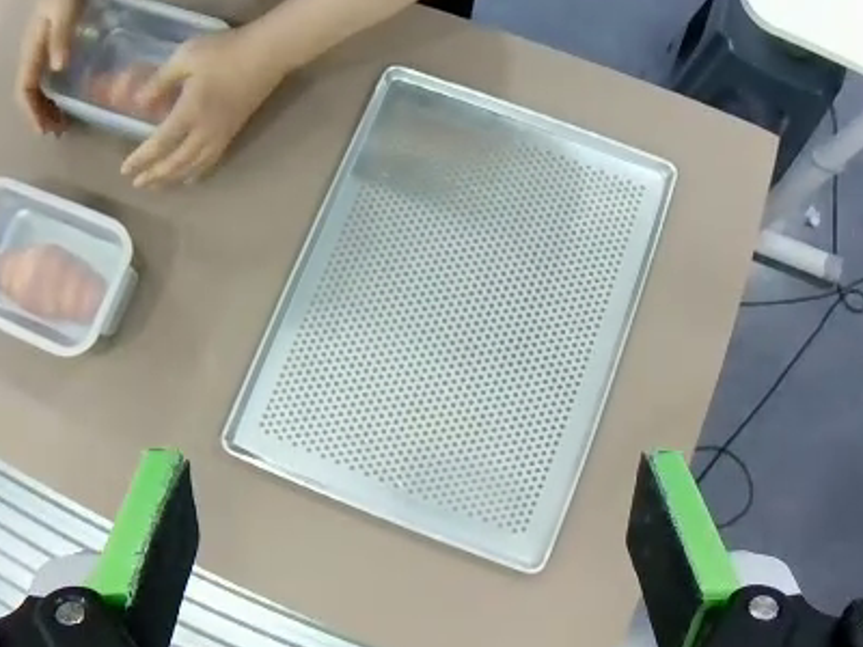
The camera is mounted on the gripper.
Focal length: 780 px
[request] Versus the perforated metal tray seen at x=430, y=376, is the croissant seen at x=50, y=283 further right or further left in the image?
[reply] left
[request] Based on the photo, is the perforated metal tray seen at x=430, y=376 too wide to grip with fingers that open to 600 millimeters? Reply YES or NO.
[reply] NO
